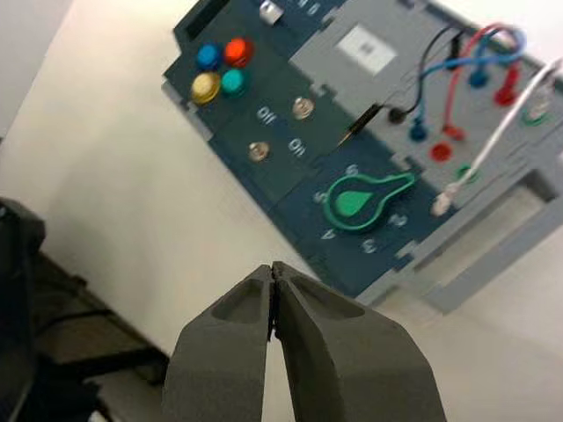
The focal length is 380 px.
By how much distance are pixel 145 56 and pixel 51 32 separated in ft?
0.82

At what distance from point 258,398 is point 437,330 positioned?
32.0cm

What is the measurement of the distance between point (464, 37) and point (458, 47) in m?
0.01

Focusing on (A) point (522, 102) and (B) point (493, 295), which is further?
(B) point (493, 295)

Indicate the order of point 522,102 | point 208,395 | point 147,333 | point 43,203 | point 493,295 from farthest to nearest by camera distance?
point 43,203
point 147,333
point 493,295
point 522,102
point 208,395

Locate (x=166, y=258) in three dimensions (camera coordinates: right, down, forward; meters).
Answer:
(-0.142, 0.059, 0.453)

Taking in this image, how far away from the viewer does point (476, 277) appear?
301mm

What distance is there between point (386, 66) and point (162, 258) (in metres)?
0.33

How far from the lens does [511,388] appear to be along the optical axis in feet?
1.05

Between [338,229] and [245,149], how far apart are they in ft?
0.39

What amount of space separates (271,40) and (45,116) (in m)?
0.45

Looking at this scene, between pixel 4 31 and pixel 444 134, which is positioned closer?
pixel 444 134

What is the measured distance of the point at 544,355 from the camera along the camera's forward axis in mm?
320

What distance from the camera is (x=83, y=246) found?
500 millimetres

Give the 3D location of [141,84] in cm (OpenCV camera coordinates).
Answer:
(-21.1, -19.0, 54.4)

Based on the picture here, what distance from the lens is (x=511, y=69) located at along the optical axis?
11.95 inches

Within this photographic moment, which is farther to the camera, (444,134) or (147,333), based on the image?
(147,333)

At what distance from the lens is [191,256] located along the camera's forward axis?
0.44 meters

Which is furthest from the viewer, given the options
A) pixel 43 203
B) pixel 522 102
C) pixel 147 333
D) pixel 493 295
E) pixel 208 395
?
pixel 43 203

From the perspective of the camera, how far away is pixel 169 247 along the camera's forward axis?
456mm

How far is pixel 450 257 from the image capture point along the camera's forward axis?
355 mm

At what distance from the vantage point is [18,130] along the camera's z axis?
0.61 meters

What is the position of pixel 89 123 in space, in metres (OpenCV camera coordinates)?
(-0.301, -0.137, 0.560)
